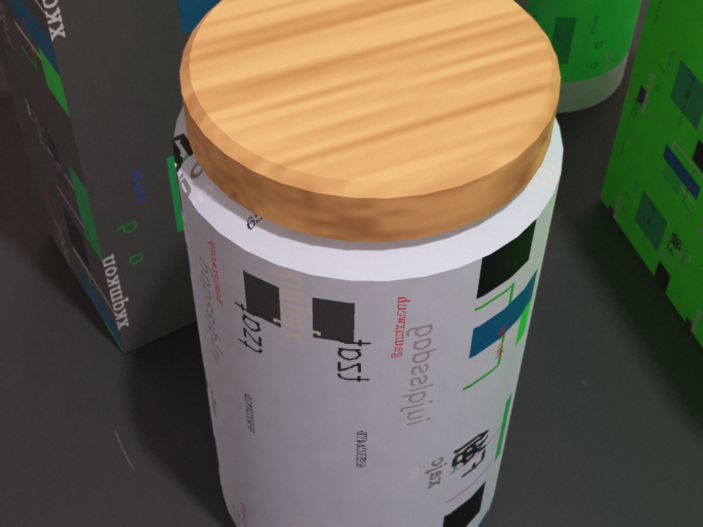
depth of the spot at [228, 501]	30.7 centimetres.
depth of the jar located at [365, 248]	20.3 centimetres.
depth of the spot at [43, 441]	33.3 centimetres.
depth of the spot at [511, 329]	23.8 centimetres.
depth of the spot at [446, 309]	21.4 centimetres.
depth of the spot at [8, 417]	33.9 centimetres.
